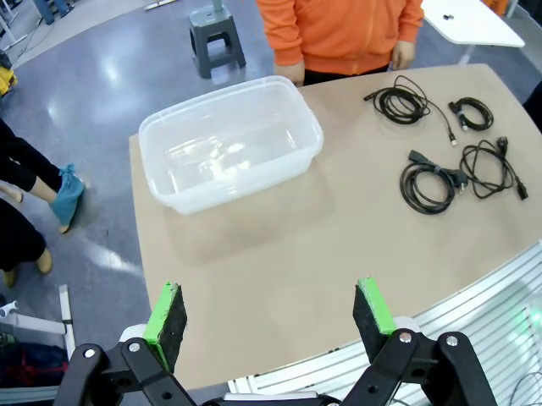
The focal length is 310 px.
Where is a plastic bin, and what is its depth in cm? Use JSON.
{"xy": [238, 139], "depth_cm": 67.6}
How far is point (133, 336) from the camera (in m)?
0.100
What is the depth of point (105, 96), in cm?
204.0
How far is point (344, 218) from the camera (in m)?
0.602
